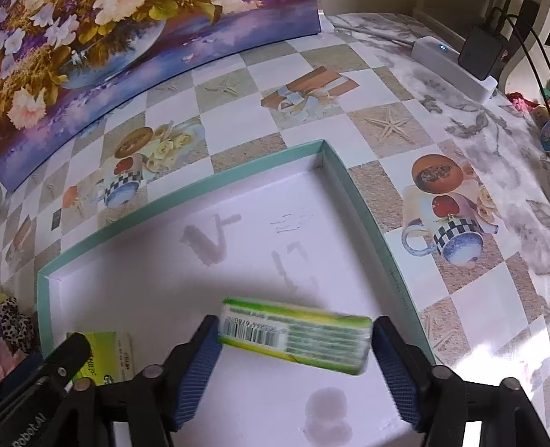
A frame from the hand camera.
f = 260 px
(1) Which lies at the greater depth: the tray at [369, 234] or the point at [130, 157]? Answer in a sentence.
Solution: Between the point at [130, 157] and the tray at [369, 234], the one that lies farther from the camera is the point at [130, 157].
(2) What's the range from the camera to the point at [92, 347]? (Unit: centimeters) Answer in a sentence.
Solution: In this image, the depth of the point at [92, 347] is roughly 14.6 cm.
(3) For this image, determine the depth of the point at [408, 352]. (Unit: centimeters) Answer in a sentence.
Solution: The z-distance from the camera to the point at [408, 352] is 7.1 cm.
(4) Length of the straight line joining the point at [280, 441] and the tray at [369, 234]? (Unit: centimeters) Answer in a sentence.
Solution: A string stretched from the point at [280, 441] to the tray at [369, 234] would measure 15.1 cm.
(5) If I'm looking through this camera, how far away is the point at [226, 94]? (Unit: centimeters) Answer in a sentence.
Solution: In camera coordinates, the point at [226, 94] has a depth of 26.1 cm.
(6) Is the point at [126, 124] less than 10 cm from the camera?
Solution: no
